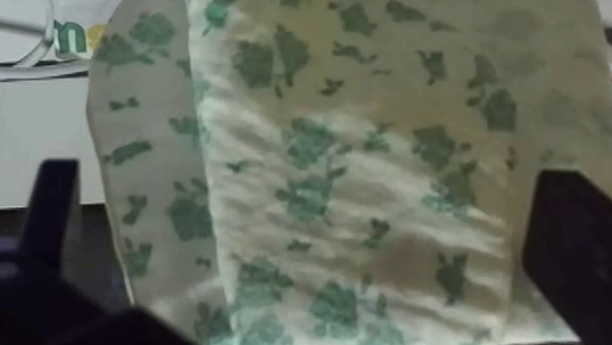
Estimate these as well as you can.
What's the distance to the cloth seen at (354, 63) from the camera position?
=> Roughly 247 millimetres
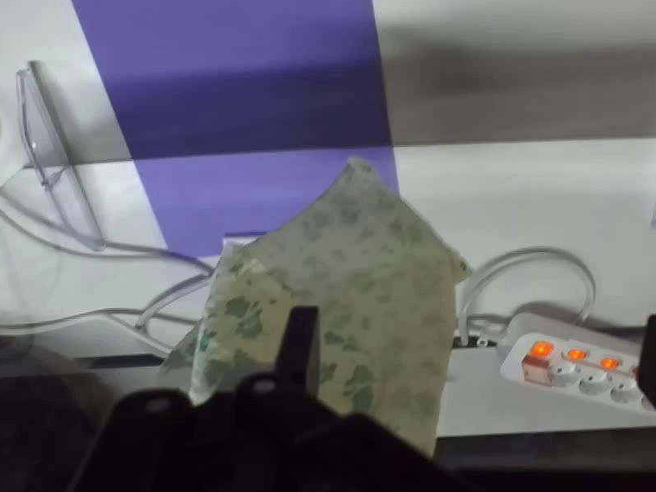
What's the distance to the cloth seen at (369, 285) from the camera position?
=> Roughly 380 millimetres
